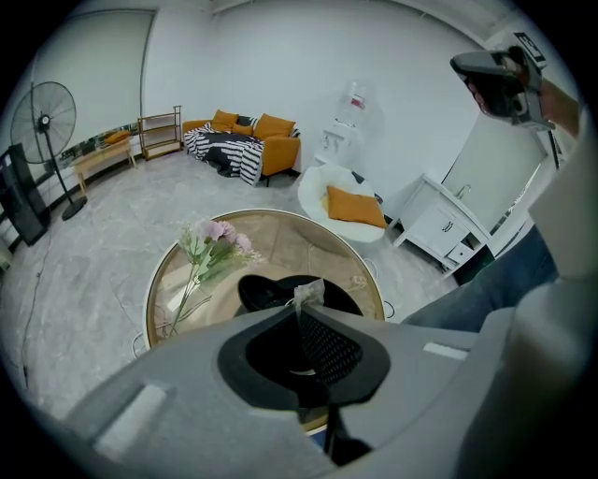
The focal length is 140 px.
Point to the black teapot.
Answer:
[266,292]

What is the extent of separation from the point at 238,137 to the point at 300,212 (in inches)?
58.79

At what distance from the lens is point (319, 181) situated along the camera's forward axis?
121.0 centimetres

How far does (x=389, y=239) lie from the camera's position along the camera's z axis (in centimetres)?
151.6

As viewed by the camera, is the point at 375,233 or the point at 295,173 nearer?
the point at 375,233

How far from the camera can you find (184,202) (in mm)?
1045

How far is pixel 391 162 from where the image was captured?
1362 mm

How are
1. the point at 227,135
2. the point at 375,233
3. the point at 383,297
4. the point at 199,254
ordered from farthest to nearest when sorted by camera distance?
the point at 227,135 → the point at 375,233 → the point at 383,297 → the point at 199,254

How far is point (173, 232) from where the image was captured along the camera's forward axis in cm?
81.0

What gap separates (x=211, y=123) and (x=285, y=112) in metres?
1.317

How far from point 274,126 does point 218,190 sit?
1084 millimetres

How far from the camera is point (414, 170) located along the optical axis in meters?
1.287

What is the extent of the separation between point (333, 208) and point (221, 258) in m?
1.019

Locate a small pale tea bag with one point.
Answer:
(309, 293)

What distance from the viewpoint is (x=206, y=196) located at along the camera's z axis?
3.868ft

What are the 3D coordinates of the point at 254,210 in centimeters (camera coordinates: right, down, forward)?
(-15.4, -9.1, 49.4)

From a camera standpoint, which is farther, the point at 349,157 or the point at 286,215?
the point at 349,157

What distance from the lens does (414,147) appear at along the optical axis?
1.151 metres

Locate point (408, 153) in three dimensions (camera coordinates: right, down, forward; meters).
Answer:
(1.286, -0.946, 1.222)
